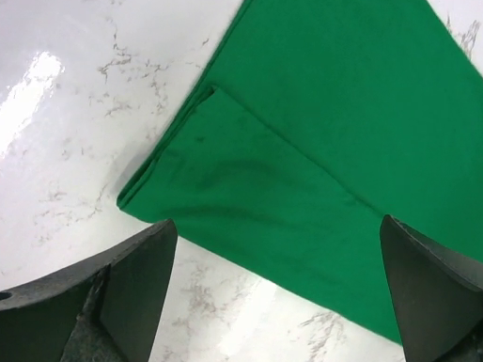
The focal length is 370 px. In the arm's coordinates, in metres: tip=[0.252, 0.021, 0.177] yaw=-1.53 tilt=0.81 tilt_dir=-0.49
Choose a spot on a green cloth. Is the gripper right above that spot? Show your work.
Green cloth: at (336, 112)
Going straight down, the gripper lands at: (183, 165)
Error right in the picture ≈ 0.147 m
Error up in the picture ≈ 0.038 m
Picture right, in the arm's axes = (cos(yaw), sin(yaw)) = (cos(-1.53), sin(-1.53)) = (0.041, -0.999)
Picture up, in the arm's axes = (-sin(yaw), cos(yaw)) = (0.999, 0.041)
Move = error right × picture right + error up × picture up = 0.147 × (0.041, -0.999) + 0.038 × (0.999, 0.041) = (0.044, -0.145) m
Goal = tip + move = (0.252, 0.021) + (0.044, -0.145) = (0.296, -0.124) m
Distance to move = √(0.044² + (-0.145)²) = 0.152 m
Lined up (within 0.02 m)? 0.152 ≥ 0.02, so no
